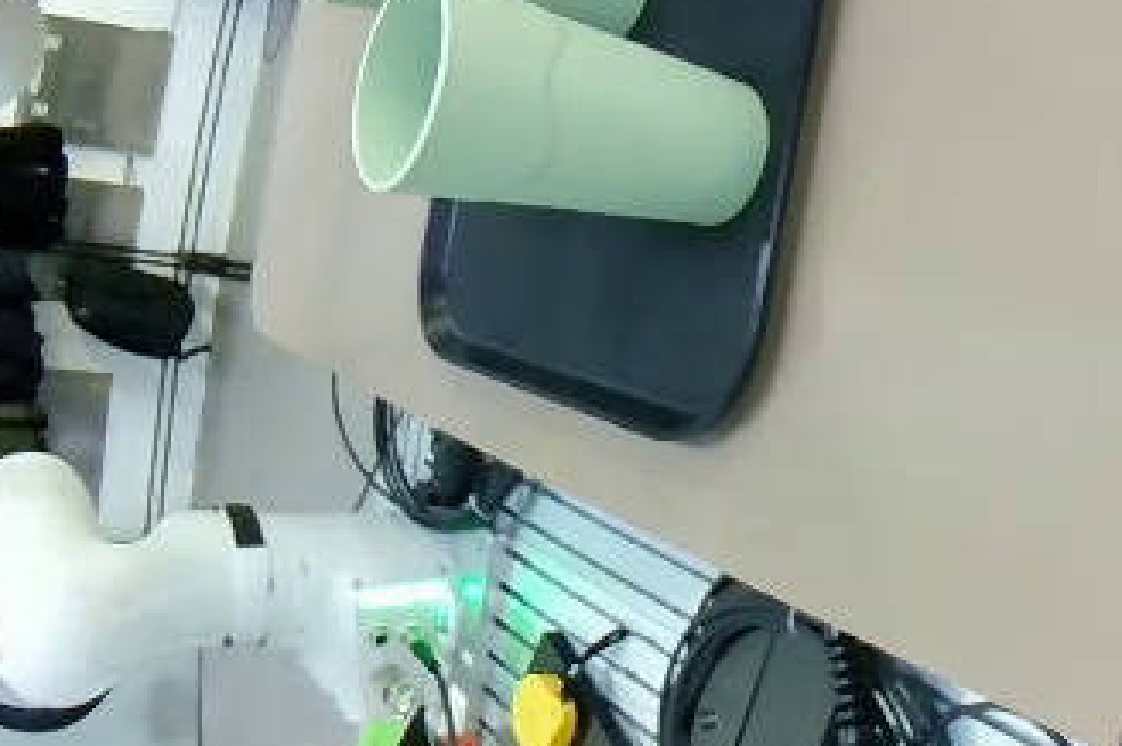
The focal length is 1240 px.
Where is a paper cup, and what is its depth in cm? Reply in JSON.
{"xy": [487, 100], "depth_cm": 43.1}
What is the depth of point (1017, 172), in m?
0.42
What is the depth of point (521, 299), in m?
0.69
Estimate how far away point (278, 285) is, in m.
1.04
